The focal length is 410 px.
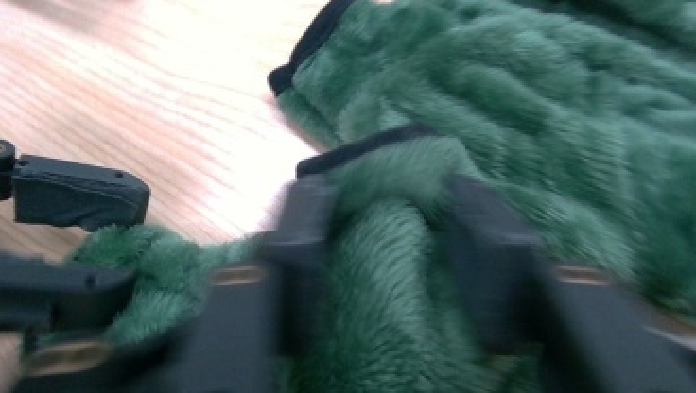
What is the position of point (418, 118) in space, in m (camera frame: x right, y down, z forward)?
(0.023, -0.025, 0.132)

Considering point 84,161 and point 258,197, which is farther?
point 84,161

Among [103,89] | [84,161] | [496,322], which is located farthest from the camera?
[103,89]

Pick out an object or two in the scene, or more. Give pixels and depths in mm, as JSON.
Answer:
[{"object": "thick green roll", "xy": [566, 84], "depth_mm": 120}]

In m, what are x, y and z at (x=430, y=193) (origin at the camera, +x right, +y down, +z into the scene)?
(0.019, -0.001, 0.097)

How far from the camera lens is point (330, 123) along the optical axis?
168mm

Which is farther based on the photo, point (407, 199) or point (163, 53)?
point (163, 53)

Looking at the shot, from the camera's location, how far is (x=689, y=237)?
0.092m

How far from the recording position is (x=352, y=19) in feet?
0.542

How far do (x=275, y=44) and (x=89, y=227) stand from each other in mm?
122

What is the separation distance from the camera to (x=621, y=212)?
0.316 ft

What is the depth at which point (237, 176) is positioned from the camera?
0.172 metres

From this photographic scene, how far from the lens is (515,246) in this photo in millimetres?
70

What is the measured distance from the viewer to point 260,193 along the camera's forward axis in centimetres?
16.6

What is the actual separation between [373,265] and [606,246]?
0.177 ft

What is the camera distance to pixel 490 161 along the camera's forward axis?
0.114m

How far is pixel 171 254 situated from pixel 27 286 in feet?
0.121

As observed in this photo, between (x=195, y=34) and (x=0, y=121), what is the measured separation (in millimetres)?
111
